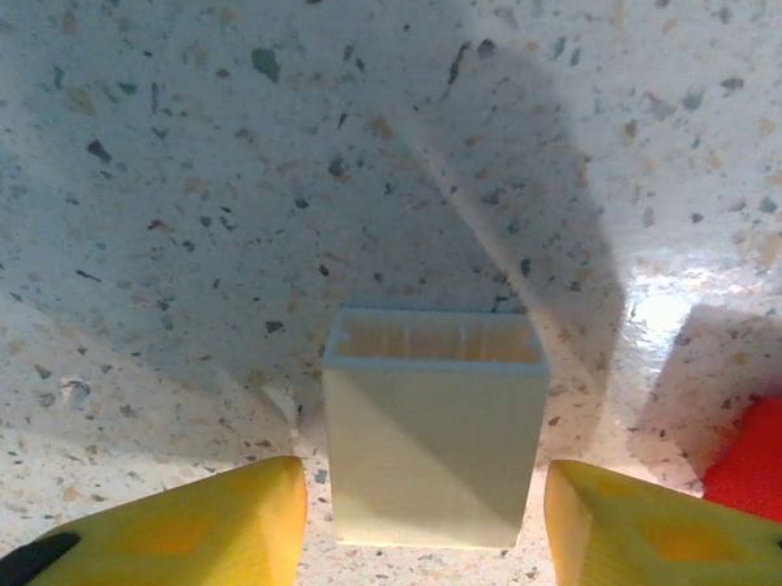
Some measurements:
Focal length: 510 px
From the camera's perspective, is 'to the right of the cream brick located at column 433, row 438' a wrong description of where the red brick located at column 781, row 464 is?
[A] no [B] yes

A

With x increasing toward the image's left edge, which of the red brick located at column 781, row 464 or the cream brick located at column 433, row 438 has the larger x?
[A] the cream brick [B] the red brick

A

